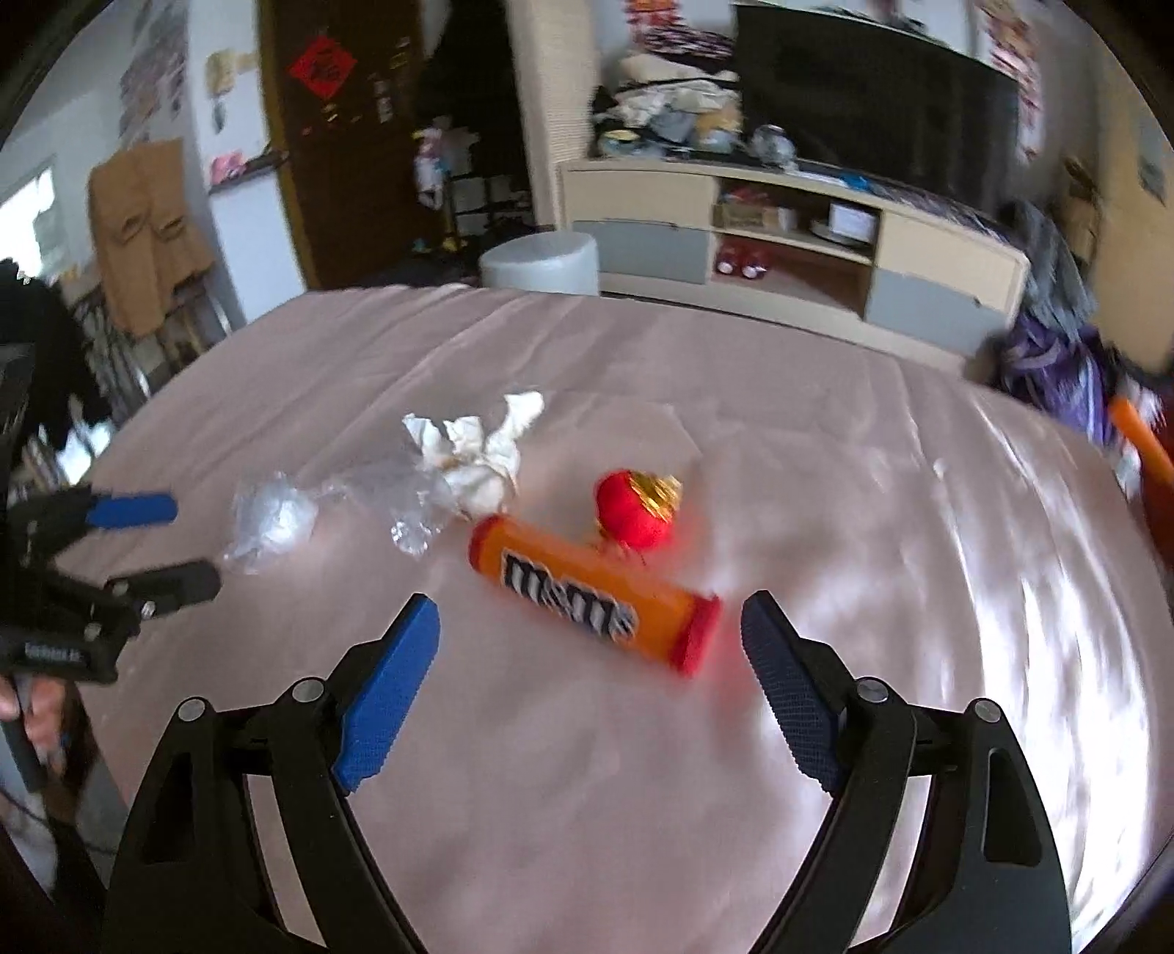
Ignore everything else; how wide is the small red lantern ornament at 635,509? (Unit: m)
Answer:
0.033 m
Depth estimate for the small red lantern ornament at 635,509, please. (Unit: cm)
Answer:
17.6 cm
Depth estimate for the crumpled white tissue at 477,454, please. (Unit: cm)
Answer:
21.6 cm
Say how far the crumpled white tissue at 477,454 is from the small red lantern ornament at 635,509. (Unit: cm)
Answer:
8.6 cm
